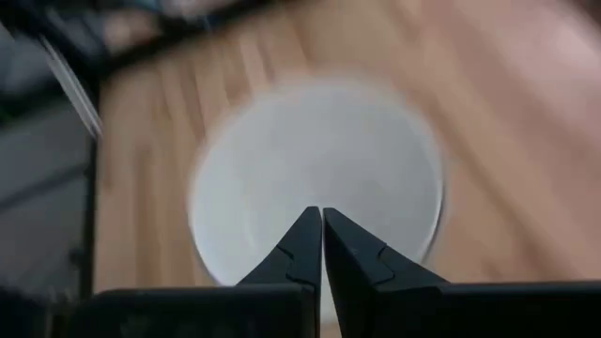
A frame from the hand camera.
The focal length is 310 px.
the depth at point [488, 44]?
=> 40.4 centimeters.
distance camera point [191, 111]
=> Depth: 48.8 centimeters.
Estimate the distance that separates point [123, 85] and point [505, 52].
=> About 61.9 centimeters, straight-line.
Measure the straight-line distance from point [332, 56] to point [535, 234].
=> Roughly 33.9 centimeters in a straight line.
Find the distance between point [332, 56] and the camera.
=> It's roughly 46.4 centimeters from the lens.
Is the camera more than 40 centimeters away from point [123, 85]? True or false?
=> True
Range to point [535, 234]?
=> The camera is 29.5 centimeters from point [535, 234].
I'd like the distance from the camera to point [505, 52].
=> The depth is 39.2 centimeters.
